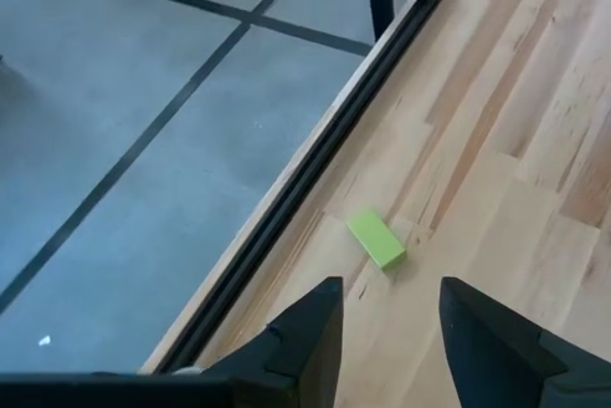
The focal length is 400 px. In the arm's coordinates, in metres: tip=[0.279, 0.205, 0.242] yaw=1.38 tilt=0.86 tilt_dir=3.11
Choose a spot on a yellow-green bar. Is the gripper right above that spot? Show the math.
Yellow-green bar: pixel (375, 239)
Going straight down, the gripper lands at: (432, 395)
Error right in the picture ≈ -0.041 m
Error up in the picture ≈ 0.138 m
Picture right, in the arm's axes = (cos(yaw), sin(yaw)) = (cos(1.38), sin(1.38)) = (0.190, 0.982)
Picture up, in the arm's axes = (-sin(yaw), cos(yaw)) = (-0.982, 0.190)
Move = error right × picture right + error up × picture up = -0.041 × (0.190, 0.982) + 0.138 × (-0.982, 0.190) = (-0.143, -0.014) m
New position = tip + move = (0.279, 0.205) + (-0.143, -0.014) = (0.136, 0.191) m
Length of the move = √((-0.143)² + (-0.014)²) = 0.144 m
Lined up (within 0.02 m)? 0.144 ≥ 0.02, so no
